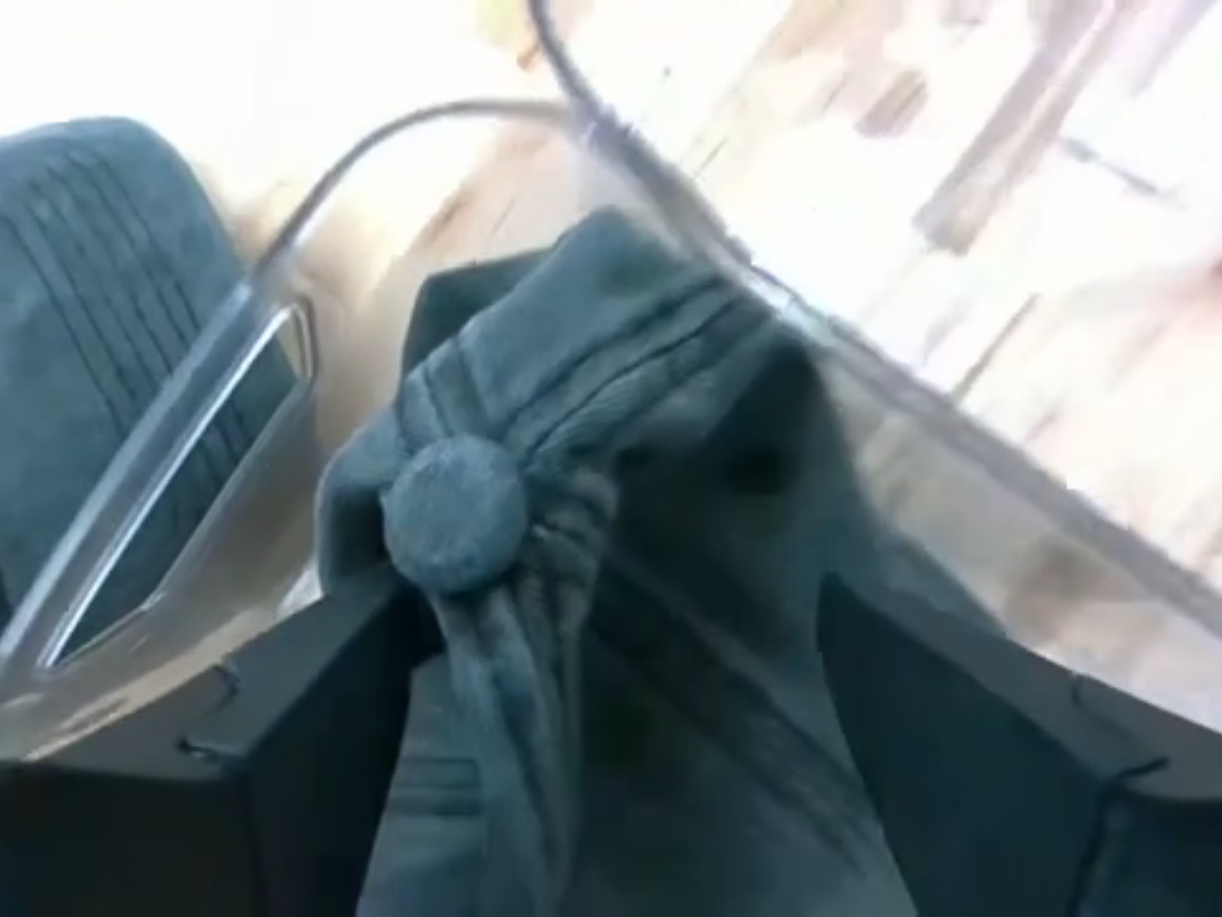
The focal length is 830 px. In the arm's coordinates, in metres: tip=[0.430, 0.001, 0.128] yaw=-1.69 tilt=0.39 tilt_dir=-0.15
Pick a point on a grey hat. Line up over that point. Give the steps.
Grey hat: pixel (609, 459)
Where the gripper would land: (634, 601)
Offset right in the picture ≈ -0.004 m
Offset up in the picture ≈ 0.020 m
Picture right, in the arm's axes = (cos(yaw), sin(yaw)) = (cos(-1.69), sin(-1.69)) = (-0.119, -0.993)
Picture up, in the arm's axes = (-sin(yaw), cos(yaw)) = (0.993, -0.119)
Move = offset right × picture right + offset up × picture up = -0.004 × (-0.119, -0.993) + 0.020 × (0.993, -0.119) = (0.020, 0.002) m
New position = tip + move = (0.430, 0.001) + (0.020, 0.002) = (0.450, 0.003) m
Distance to move = √(0.020² + 0.002²) = 0.02010 m
Lined up before moving (within 0.02 m)? 0.02010 ≥ 0.02, so no
